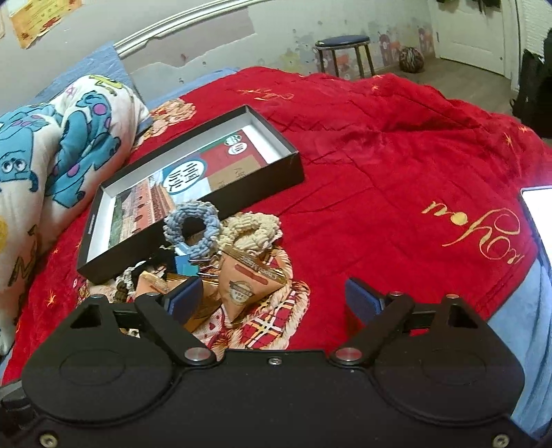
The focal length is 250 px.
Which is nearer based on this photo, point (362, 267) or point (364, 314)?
point (364, 314)

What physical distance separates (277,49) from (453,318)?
1576 millimetres

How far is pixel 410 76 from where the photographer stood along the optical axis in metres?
1.658

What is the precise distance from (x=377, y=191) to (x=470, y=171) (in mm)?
111

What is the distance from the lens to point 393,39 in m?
1.614

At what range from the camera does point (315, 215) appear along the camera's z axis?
253mm

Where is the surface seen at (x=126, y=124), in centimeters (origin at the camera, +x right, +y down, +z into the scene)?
(-34.9, -21.8, 50.8)

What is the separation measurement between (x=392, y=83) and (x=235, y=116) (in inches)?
11.04

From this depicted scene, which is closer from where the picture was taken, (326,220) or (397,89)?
(326,220)

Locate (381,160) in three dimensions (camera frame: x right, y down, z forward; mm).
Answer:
(130, -68, 287)

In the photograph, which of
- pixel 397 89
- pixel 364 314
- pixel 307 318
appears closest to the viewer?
pixel 364 314

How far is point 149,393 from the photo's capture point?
39 millimetres

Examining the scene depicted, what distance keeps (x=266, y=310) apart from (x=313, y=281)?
44mm

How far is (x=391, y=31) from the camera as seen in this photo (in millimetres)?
1558

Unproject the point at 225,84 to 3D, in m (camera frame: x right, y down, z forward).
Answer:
(-0.150, -0.410, 0.715)

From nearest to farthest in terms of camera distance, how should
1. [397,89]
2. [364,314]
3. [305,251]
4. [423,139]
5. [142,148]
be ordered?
1. [364,314]
2. [305,251]
3. [423,139]
4. [397,89]
5. [142,148]

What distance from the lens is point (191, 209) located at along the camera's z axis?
0.257 metres

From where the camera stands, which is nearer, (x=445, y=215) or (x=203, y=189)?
(x=445, y=215)

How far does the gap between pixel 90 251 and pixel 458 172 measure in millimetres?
481

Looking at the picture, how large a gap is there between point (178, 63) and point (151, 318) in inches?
53.48

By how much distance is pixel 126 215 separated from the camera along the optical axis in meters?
0.361

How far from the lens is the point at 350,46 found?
1023mm

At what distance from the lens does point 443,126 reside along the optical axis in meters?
0.273
